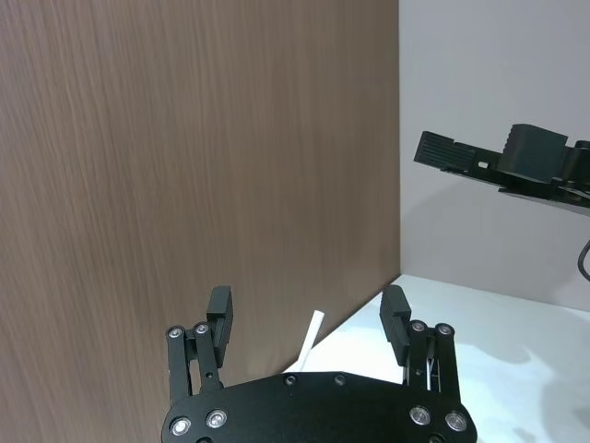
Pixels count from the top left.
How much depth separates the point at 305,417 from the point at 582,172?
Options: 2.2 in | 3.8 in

2.2 in

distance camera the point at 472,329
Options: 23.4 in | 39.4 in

23.4 in

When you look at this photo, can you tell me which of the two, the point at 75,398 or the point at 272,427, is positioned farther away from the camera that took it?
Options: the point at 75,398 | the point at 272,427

the point at 75,398

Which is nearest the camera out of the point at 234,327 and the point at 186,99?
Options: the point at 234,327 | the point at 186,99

the point at 186,99

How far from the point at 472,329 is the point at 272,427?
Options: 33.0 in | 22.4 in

22.4 in

